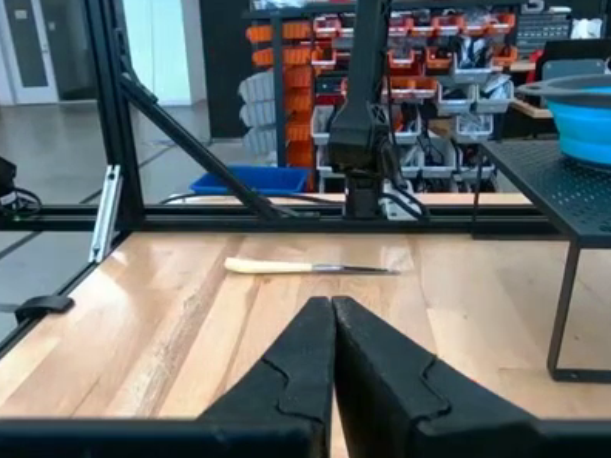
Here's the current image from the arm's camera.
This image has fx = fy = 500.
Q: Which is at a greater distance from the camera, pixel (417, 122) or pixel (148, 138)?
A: Pixel (148, 138).
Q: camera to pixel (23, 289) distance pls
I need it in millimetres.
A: 2310 mm.
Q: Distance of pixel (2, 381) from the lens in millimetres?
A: 432 mm.
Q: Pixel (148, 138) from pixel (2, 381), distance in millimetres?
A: 4238 mm.
